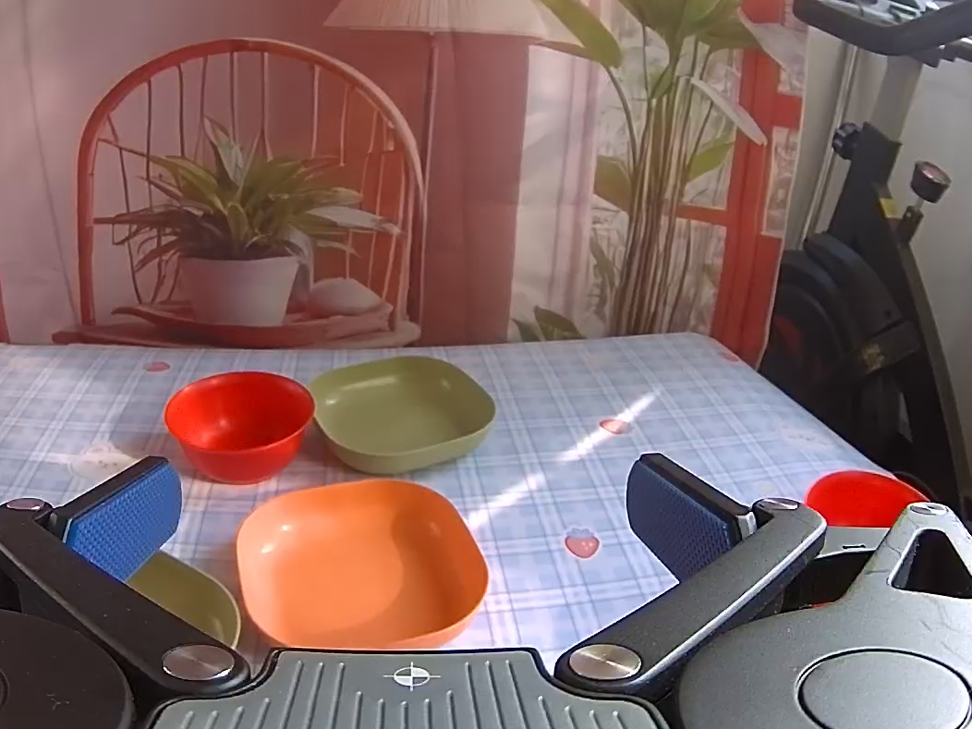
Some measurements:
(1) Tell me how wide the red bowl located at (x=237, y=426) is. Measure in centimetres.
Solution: approximately 11.1 cm
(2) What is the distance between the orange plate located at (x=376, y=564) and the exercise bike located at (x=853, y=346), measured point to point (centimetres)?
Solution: approximately 75.8 cm
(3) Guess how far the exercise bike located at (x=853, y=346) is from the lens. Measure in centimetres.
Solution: approximately 81.9 cm
